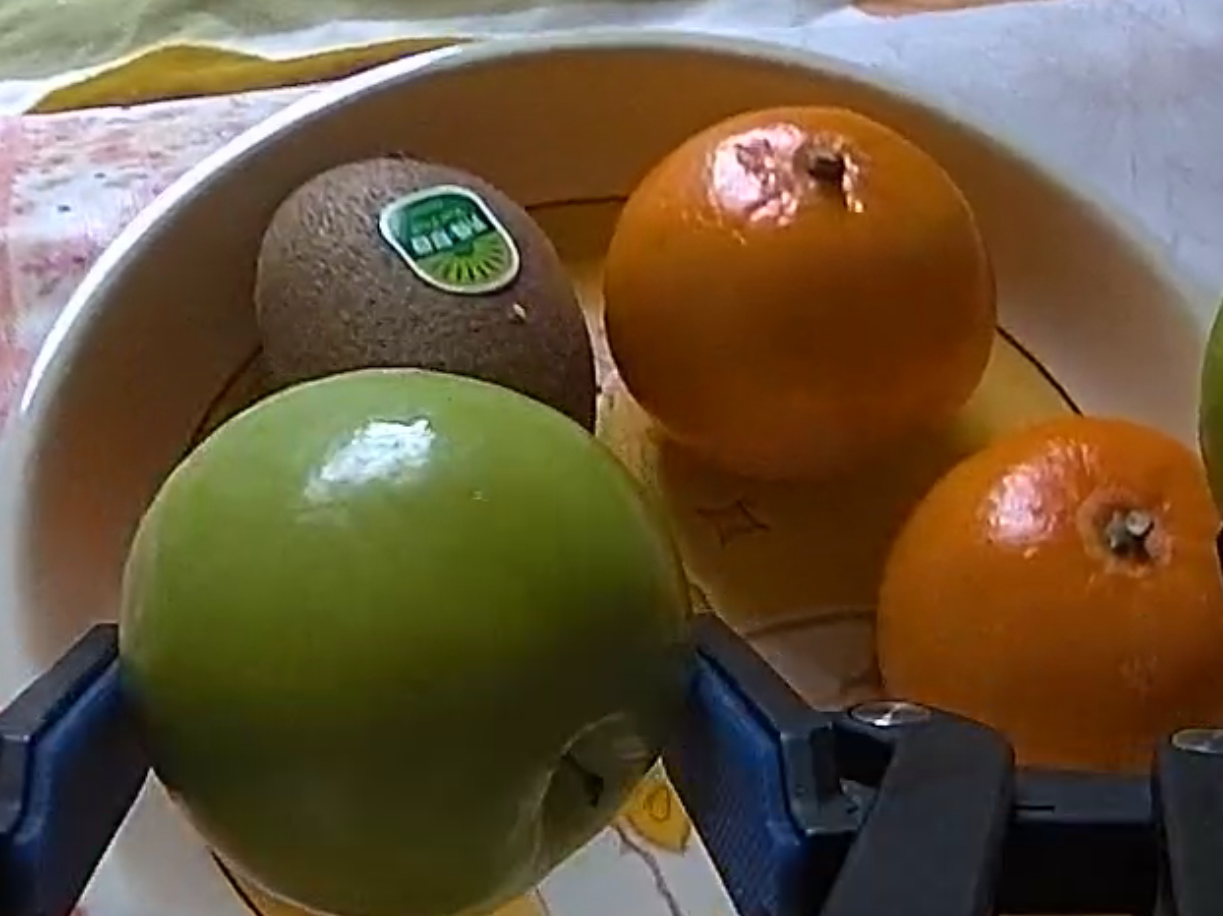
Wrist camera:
relative to the kiwi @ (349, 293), is the green apple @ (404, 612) down or up in the photo
Format: JSON
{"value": "down"}
Seen from the camera, does the kiwi have to move closer or farther to get over to the green apple? Format: JSON
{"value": "closer"}
Estimate the width of the green apple: is it below 35 mm? Format: JSON
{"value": false}
